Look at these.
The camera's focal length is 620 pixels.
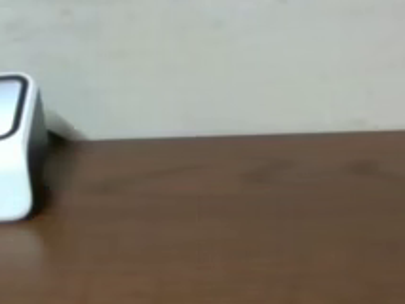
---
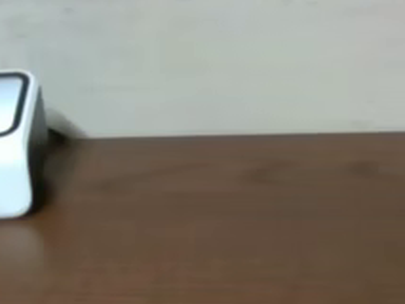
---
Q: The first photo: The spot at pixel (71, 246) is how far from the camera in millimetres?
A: The depth is 453 mm.
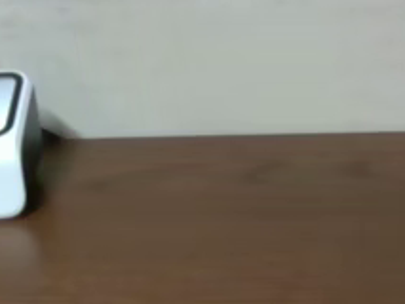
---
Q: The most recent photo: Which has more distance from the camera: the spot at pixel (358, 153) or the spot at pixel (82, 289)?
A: The spot at pixel (358, 153) is deeper.
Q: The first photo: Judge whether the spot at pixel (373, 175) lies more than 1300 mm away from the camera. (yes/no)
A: no
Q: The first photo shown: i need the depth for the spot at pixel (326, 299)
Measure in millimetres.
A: Roughly 378 mm from the viewpoint.
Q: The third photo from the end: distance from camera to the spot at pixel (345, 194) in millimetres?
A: 497 mm, roughly.
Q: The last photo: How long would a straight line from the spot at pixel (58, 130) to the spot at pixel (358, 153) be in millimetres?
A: Just about 298 mm.
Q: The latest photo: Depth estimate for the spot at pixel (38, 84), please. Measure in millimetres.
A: Roughly 616 mm.
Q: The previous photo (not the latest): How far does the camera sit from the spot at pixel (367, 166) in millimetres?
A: Roughly 541 mm from the viewpoint.
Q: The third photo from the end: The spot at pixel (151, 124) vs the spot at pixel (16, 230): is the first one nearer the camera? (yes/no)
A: no
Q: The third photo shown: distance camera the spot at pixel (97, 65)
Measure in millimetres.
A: Somewhere near 604 mm.
